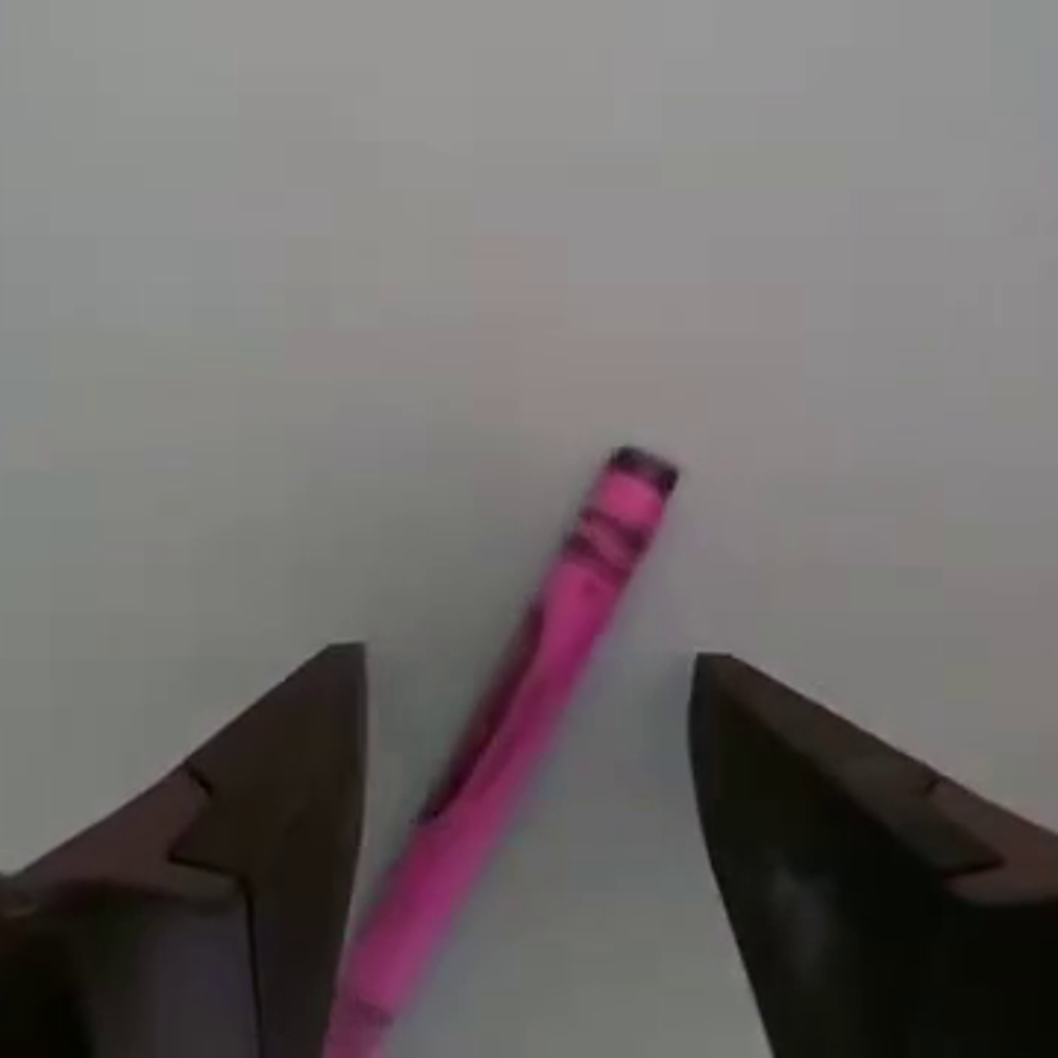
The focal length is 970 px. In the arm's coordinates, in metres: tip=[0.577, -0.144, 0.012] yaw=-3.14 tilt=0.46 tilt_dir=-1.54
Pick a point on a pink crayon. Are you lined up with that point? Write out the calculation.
Pink crayon: pixel (536, 677)
Going straight down, the gripper lands at: (533, 702)
Offset right in the picture ≈ 0.000 m
Offset up in the picture ≈ 0.003 m
Picture right, in the arm's axes = (cos(yaw), sin(yaw)) = (cos(-3.14), sin(-3.14)) = (-1.000, -0.002)
Picture up, in the arm's axes = (-sin(yaw), cos(yaw)) = (0.002, -1.000)
Move = offset right · picture right + offset up · picture up = 0.000 · (-1.000, -0.002) + 0.003 · (0.002, -1.000) = (0.000, -0.003) m
New position = tip + move = (0.577, -0.144) + (0.000, -0.003) = (0.577, -0.147) m
Length of the move = √(0.000² + (-0.003)²) = 0.003 m
Lined up (within 0.02 m)? 0.003 < 0.02, so yes
